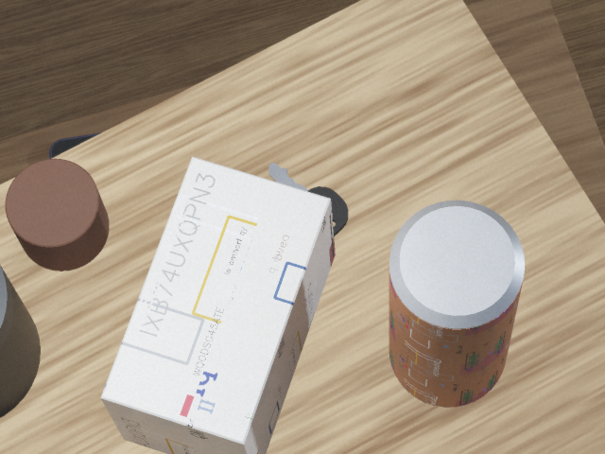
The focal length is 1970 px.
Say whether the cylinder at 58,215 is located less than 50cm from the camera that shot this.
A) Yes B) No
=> B
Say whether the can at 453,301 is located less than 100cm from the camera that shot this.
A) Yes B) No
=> A
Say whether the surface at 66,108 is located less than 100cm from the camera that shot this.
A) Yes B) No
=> B
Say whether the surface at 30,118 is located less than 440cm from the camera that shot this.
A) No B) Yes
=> B
